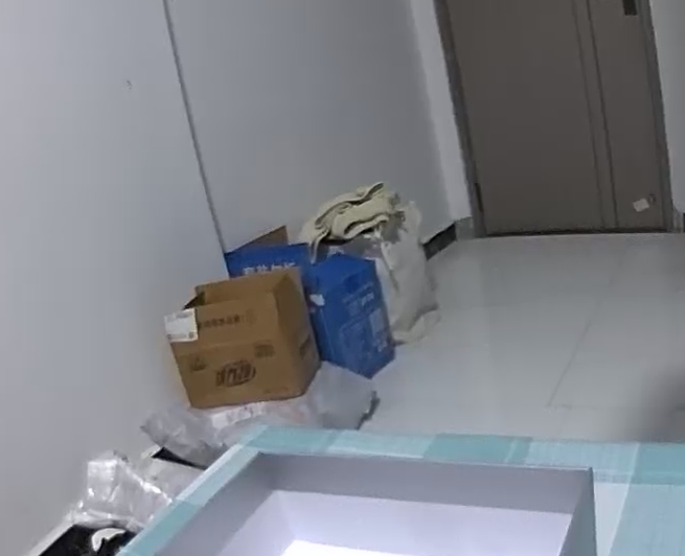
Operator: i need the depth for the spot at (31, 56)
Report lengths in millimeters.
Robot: approximately 1100 millimeters
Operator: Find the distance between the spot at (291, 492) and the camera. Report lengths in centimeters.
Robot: approximately 33.8 centimeters
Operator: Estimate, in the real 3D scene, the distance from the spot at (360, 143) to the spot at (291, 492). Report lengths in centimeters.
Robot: approximately 187.3 centimeters
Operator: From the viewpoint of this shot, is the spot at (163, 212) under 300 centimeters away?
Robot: yes
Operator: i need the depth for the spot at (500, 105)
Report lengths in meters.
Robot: approximately 2.501 meters
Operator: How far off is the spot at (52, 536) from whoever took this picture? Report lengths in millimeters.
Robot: approximately 1071 millimeters
